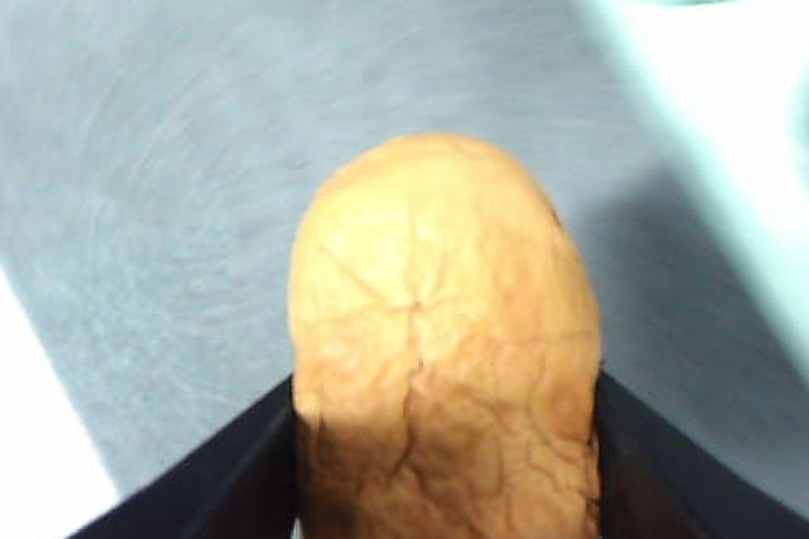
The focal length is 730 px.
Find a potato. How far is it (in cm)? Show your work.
Position in the image: (445, 316)
Endpoints: (294, 374), (597, 374)
Apparent size = 597 - 294 = 303 px
True size ≈ 4.4 cm
Distance = focal length * true size / apparent size = 730 * 4.4 / 303 = 10.6 cm
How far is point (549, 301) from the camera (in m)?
0.105
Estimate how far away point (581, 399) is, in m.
0.104
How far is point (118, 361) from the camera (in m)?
0.249
